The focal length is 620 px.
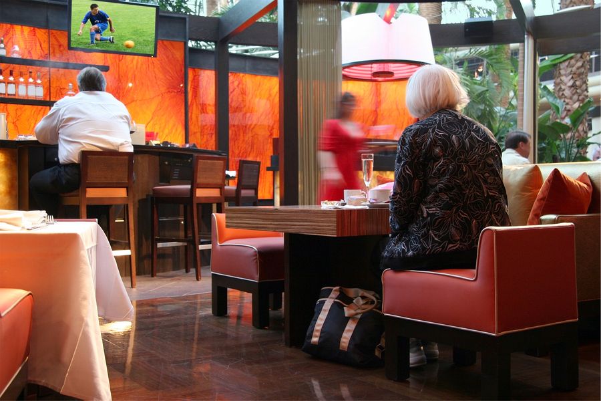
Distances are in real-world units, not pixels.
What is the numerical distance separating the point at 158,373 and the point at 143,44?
6820 mm

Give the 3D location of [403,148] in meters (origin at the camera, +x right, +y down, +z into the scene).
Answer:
(0.43, -0.22, 2.61)

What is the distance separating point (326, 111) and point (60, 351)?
5491mm

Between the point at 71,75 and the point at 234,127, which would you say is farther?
the point at 234,127

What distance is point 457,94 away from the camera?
107 inches

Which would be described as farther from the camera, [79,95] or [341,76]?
[341,76]

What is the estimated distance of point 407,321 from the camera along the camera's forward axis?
2539 millimetres

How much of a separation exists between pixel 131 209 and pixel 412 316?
10.8ft

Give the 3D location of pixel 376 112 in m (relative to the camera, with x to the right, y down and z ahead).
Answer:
(1.63, -1.89, 13.27)

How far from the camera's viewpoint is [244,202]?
7055 millimetres

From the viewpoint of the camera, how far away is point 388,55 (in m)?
5.10

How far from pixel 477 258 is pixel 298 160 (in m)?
4.78

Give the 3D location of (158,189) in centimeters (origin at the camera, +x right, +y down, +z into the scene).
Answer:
(-134, -10, 582)

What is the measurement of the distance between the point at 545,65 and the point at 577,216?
765cm

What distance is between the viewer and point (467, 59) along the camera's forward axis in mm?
13719

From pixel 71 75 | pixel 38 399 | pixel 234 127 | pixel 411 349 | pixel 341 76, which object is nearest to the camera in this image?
pixel 38 399

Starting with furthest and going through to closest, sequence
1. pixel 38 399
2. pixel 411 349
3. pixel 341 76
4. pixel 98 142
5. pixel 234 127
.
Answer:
1. pixel 234 127
2. pixel 341 76
3. pixel 98 142
4. pixel 411 349
5. pixel 38 399

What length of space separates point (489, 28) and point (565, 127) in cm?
206

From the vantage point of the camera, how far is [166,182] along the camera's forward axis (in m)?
6.24

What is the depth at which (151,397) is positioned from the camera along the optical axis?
2410mm

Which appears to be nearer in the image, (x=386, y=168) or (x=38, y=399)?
(x=38, y=399)

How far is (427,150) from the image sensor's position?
101 inches

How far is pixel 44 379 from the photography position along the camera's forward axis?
2.03 meters
